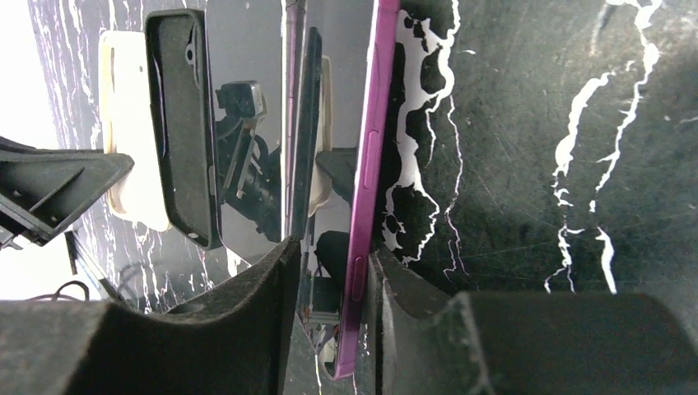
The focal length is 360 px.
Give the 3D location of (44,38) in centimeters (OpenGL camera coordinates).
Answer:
(-43.3, 23.1, -50.1)

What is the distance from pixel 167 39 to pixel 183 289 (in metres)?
0.206

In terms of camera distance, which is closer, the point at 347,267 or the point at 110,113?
the point at 347,267

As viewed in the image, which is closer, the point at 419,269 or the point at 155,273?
the point at 419,269

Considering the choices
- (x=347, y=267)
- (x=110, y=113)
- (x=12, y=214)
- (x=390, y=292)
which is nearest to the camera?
(x=390, y=292)

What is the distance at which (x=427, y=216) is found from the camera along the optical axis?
132 millimetres

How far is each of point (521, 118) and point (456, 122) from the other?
2.0 cm

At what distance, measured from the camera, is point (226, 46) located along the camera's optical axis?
0.606ft

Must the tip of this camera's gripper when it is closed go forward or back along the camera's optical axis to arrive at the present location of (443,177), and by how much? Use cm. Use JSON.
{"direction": "back", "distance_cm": 2.5}

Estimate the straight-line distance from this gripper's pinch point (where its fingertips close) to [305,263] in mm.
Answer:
19

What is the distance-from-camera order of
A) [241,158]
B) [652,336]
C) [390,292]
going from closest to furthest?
[652,336] → [390,292] → [241,158]

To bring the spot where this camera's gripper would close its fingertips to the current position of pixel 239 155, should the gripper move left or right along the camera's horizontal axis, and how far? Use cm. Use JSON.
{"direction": "left", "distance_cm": 5.2}

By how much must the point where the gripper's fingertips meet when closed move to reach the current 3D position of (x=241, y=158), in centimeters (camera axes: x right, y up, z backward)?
(-5.0, 4.1, -4.3)

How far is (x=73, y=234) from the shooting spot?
0.662m

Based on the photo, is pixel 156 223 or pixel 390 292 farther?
pixel 156 223

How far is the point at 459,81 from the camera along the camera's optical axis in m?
0.114

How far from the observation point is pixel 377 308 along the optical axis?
0.111 m

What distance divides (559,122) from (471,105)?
26 mm

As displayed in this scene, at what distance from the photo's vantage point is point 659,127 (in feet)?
0.274

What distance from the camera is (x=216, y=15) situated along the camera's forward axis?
189 millimetres

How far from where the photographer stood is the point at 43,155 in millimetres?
275

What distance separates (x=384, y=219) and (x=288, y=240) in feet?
0.130

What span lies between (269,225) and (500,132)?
0.122 metres

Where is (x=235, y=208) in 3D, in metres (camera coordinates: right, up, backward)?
(-0.067, -0.004, -0.210)

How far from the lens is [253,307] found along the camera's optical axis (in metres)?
0.082

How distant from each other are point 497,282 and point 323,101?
94 mm

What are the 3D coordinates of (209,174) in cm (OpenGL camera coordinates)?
(-8.9, 1.7, -22.6)
